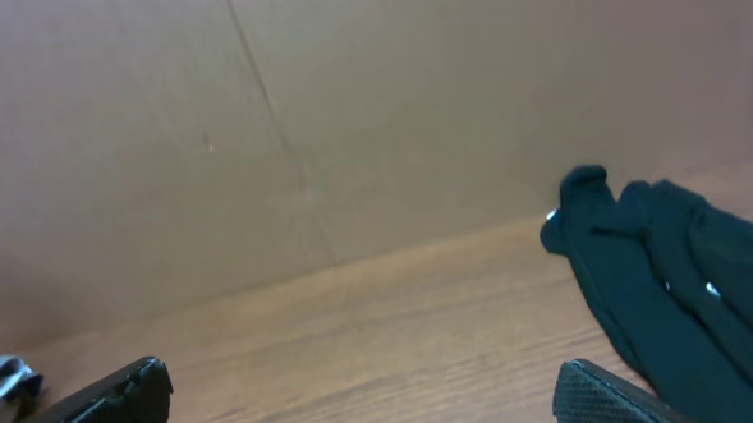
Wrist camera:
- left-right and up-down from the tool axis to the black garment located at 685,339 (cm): right: 25.2 and down: 14.1
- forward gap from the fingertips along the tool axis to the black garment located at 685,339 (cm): 18.6
